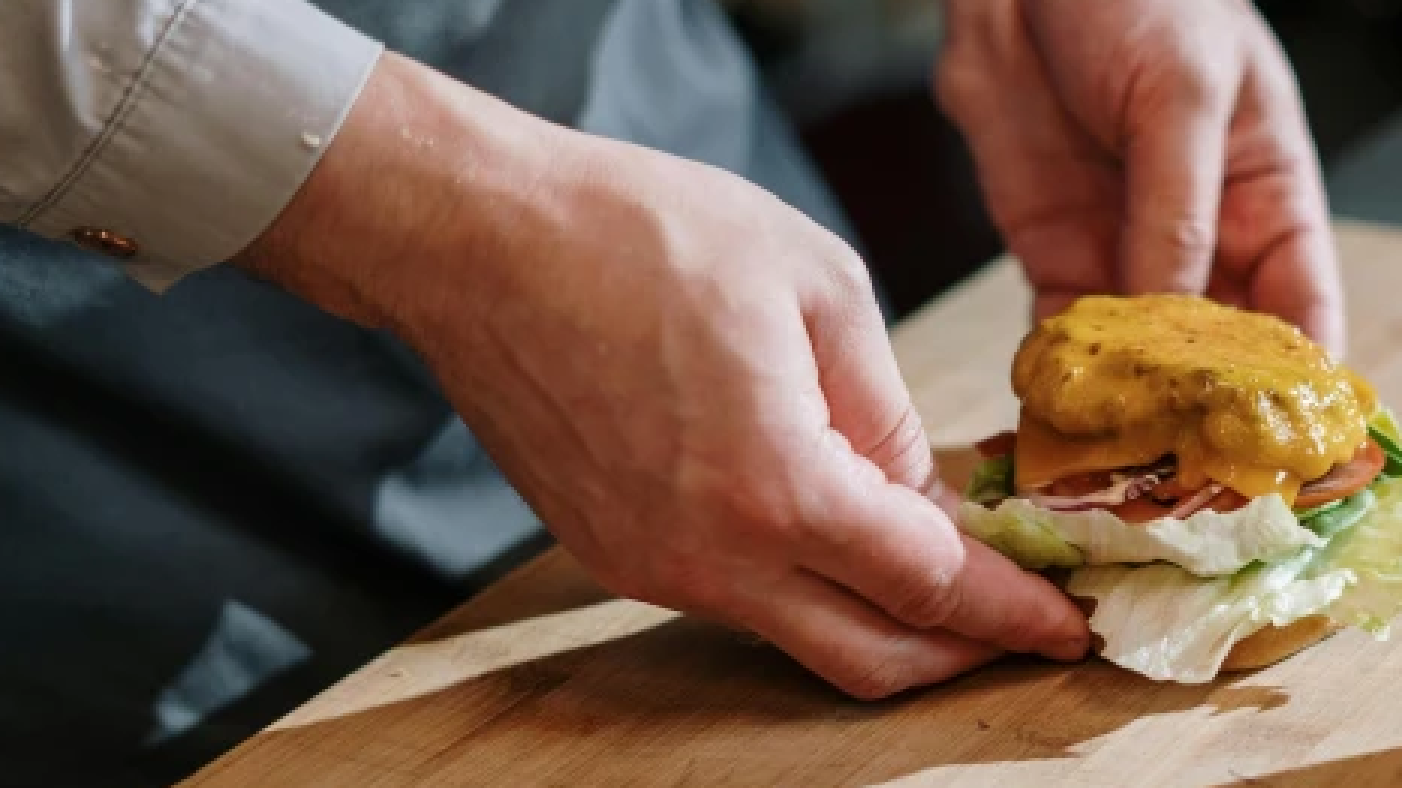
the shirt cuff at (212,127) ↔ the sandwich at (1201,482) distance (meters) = 0.261
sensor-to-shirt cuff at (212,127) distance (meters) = 0.888
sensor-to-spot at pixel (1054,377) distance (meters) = 0.977
